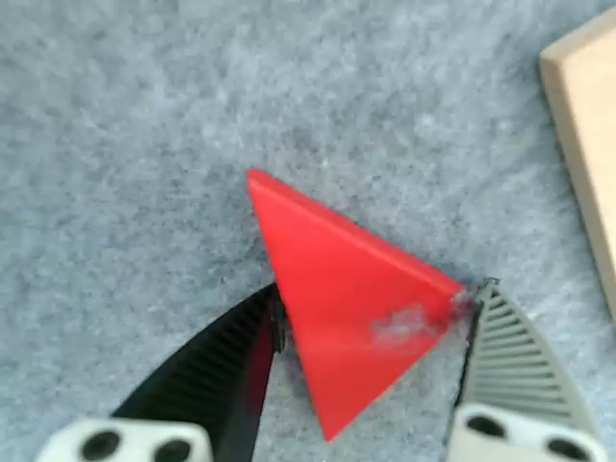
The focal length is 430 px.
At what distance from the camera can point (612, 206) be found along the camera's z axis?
104mm

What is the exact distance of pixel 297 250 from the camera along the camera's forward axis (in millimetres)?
104

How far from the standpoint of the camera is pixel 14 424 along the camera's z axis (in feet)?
0.44

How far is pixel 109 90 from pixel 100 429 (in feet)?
0.20

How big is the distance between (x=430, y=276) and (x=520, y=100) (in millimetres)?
46

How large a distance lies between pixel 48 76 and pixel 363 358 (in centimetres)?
10.1

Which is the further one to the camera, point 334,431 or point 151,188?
point 334,431

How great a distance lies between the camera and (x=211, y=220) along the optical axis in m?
0.10

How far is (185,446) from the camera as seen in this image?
0.07 m

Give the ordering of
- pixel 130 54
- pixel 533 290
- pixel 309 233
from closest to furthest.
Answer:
1. pixel 130 54
2. pixel 309 233
3. pixel 533 290

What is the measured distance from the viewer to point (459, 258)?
0.379ft

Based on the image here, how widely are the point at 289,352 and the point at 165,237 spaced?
0.169ft

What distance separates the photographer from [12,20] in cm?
7.7

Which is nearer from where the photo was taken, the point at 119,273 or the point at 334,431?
the point at 119,273

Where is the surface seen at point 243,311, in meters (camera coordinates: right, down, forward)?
(-0.016, 0.020, 0.112)

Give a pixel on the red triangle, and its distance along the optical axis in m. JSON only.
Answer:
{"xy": [352, 308], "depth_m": 0.114}

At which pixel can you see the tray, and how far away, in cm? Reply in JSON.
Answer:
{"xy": [588, 125], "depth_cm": 9.0}

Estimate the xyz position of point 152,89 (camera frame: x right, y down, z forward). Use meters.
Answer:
(-0.030, -0.028, 0.085)

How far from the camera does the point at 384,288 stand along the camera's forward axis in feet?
0.37
